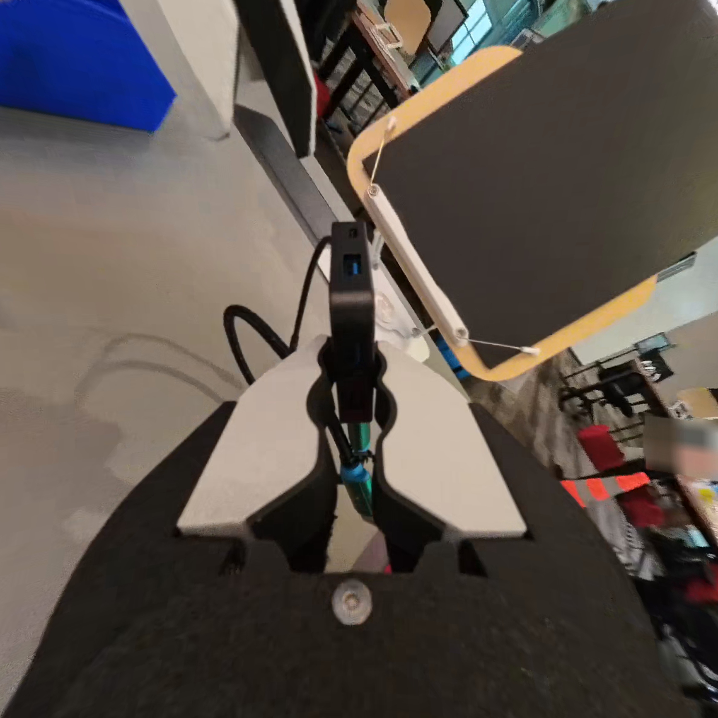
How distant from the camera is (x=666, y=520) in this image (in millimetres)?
4057

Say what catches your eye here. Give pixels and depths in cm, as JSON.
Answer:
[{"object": "switch", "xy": [352, 300], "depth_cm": 9.6}, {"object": "blue bin", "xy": [57, 72], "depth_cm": 27.2}]

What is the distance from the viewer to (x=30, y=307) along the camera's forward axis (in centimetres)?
22.1

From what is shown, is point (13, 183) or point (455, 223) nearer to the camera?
point (13, 183)

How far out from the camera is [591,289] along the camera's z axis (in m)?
0.376

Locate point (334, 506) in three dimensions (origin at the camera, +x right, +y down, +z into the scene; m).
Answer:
(-0.021, 0.130, 0.285)

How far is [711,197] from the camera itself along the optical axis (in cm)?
38.1

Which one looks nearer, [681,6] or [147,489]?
[147,489]

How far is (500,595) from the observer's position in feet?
0.160

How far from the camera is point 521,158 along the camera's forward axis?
0.385 meters

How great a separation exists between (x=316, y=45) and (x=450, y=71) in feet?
3.273

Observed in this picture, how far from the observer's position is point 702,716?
228.1 centimetres

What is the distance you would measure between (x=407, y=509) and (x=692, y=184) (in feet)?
1.736

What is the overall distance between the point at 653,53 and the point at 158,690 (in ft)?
2.068

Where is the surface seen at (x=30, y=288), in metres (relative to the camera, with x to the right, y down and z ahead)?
(-0.222, -0.047, 0.226)

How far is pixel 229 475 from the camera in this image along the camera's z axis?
0.071 meters

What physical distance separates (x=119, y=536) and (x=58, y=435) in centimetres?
19.7
